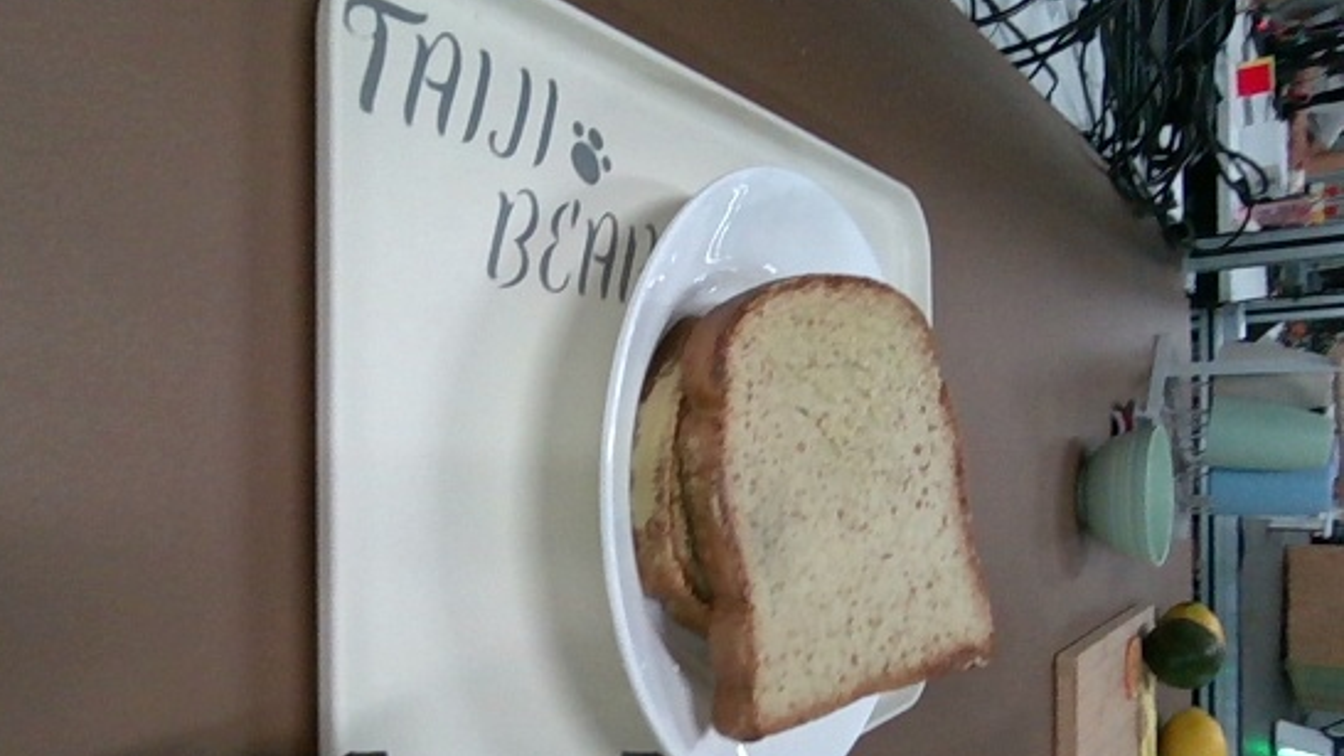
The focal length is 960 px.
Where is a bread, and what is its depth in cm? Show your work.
Pixel: (816, 424)
Opposite edges: (779, 281), (857, 695)
Size in pixels = √((857 - 779)² + (695 - 281)²) = 421 px
Actual size ≈ 13.6 cm
Depth = focal length × actual size / size in pixels = 960 × 13.6 / 421 = 31.0 cm
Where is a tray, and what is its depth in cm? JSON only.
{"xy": [510, 153], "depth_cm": 27.9}
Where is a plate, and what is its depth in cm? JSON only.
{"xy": [761, 225], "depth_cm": 34.2}
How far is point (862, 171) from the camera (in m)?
0.442
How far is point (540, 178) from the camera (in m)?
0.288
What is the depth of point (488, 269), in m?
0.272
